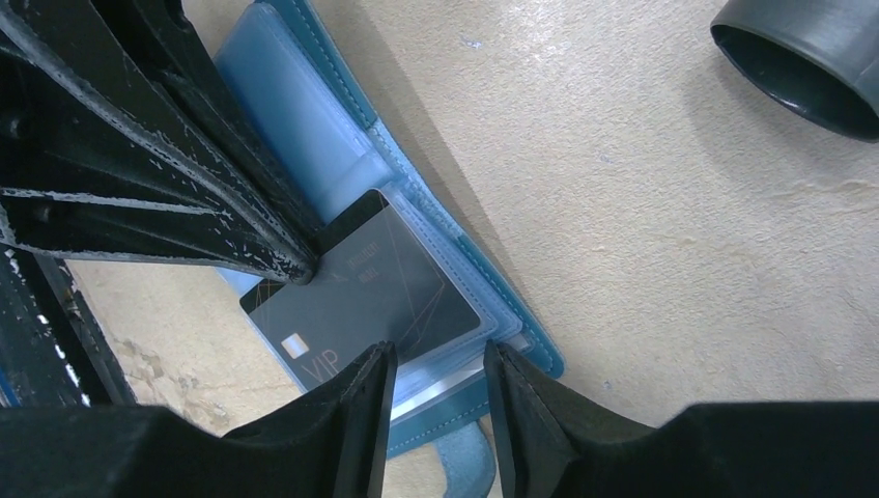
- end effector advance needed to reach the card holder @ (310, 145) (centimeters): 5
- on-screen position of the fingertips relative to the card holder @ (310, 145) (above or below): below
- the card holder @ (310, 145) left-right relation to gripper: left
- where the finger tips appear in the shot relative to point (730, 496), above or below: above
